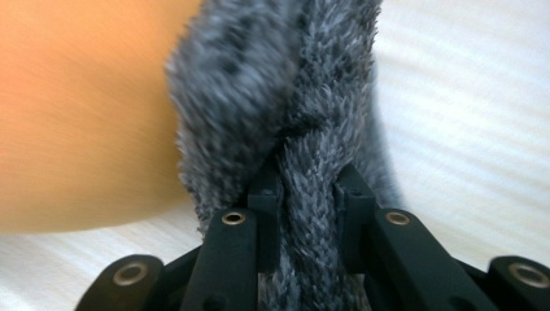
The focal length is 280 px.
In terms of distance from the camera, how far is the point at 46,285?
0.120 m

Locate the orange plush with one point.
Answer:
(83, 109)

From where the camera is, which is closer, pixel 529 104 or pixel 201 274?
pixel 201 274

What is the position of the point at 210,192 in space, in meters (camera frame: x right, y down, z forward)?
(-0.019, 0.011, 0.083)

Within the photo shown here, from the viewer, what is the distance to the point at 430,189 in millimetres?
123

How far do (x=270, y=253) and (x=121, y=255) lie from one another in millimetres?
83

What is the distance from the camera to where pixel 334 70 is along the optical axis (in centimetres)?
8.0

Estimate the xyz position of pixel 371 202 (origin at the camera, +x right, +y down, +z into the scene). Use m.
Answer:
(0.025, 0.012, 0.073)

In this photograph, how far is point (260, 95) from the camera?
0.073 metres

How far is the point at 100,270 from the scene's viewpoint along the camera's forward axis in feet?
0.396

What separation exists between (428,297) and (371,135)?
7.6cm

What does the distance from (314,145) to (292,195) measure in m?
0.015

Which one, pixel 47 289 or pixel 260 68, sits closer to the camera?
pixel 260 68

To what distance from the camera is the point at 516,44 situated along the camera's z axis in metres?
0.138

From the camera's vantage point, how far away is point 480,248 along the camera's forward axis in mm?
116

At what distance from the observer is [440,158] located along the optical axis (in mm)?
126

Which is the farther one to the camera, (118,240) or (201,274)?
(118,240)

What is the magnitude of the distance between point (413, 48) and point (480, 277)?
4.55 inches
